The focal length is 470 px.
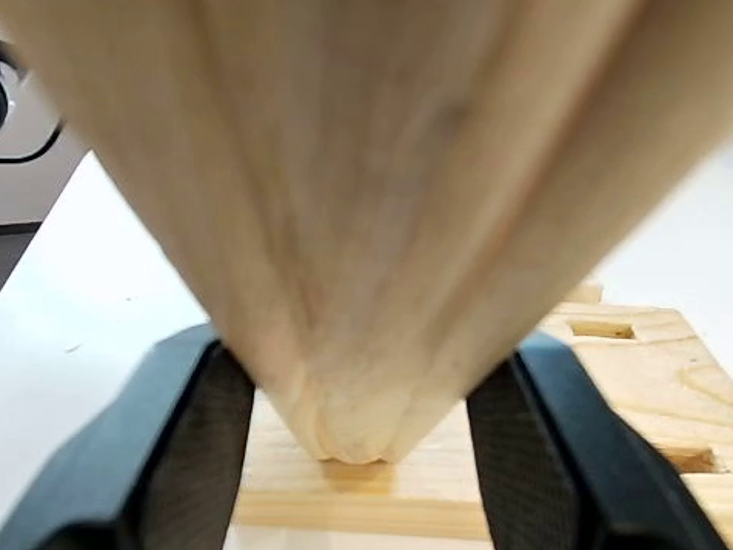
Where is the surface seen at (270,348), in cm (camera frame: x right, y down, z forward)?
(-1.5, 1.2, 7.2)

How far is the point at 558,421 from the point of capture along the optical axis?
0.06 meters

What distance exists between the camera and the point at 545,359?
0.07 meters

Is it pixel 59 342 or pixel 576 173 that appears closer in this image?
pixel 576 173

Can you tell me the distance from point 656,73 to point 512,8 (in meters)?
0.01

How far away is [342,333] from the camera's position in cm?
6.6

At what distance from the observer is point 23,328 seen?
0.920 feet

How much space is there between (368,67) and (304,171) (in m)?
0.01

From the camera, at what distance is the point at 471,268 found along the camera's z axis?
58 mm

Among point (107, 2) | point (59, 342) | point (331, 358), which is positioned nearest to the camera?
point (107, 2)

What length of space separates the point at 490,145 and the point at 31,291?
0.36 m

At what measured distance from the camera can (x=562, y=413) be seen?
0.06m

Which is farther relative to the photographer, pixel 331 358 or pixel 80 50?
pixel 331 358

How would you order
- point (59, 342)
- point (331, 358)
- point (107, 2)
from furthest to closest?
point (59, 342) > point (331, 358) > point (107, 2)

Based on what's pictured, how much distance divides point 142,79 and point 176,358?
0.04 metres

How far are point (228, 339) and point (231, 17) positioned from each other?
1.77 inches

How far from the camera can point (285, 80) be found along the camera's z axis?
0.138 ft

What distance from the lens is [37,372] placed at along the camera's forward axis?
25.2 centimetres

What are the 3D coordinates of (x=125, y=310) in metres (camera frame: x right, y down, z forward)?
(-0.156, 0.023, 0.296)

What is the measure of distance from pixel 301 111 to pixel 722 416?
0.25 metres

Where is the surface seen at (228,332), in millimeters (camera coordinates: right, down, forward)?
(-21, 9, 68)

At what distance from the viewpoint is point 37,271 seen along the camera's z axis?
32.9 cm
